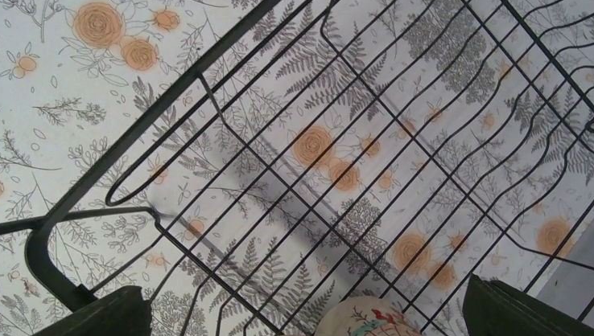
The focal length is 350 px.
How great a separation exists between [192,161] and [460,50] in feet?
0.962

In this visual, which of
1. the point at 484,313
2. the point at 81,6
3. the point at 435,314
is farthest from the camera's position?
the point at 435,314

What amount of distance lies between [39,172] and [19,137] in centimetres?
3.2

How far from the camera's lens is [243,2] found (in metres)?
0.326

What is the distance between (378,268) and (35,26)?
0.372m

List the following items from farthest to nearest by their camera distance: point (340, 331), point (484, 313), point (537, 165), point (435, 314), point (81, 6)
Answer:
point (537, 165)
point (435, 314)
point (81, 6)
point (340, 331)
point (484, 313)

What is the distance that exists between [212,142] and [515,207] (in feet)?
1.059

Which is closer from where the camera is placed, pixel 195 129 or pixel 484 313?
pixel 484 313

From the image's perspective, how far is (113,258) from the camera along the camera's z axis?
0.300 metres

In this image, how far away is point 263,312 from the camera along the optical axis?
0.318 metres

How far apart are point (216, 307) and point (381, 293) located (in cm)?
16.0

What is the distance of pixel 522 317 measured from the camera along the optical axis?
0.071 meters

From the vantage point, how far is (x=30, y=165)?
0.960 feet

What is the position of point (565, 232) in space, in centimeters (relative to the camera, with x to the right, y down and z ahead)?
(30.1, 7.3, 37.2)

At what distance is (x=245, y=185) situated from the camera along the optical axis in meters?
0.320

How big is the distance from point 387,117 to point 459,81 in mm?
91

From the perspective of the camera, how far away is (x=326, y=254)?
0.329 m

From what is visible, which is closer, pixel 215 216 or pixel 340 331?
pixel 340 331

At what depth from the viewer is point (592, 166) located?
381 millimetres

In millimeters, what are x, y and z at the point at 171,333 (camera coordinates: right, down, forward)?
(-112, 148, 304)

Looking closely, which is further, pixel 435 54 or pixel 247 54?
pixel 435 54

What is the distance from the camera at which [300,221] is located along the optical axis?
32.5 cm

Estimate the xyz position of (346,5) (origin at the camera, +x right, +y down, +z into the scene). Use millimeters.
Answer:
(49, -159, 342)
